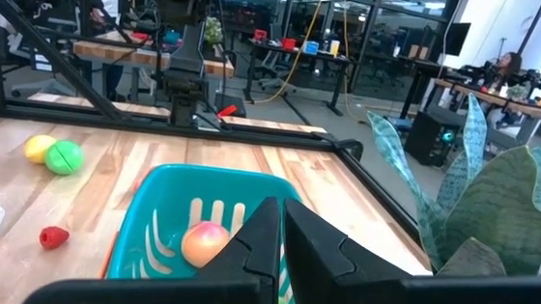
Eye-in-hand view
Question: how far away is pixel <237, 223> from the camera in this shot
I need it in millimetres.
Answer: 467 mm.

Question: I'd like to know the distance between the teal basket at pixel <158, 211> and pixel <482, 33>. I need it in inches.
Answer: 197.3 in.

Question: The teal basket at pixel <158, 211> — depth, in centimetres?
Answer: 42.1 cm.

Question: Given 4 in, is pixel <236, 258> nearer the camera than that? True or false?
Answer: True.

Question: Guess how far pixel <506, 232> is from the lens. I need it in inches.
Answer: 9.7 in.

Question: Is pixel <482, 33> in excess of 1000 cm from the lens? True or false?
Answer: False.

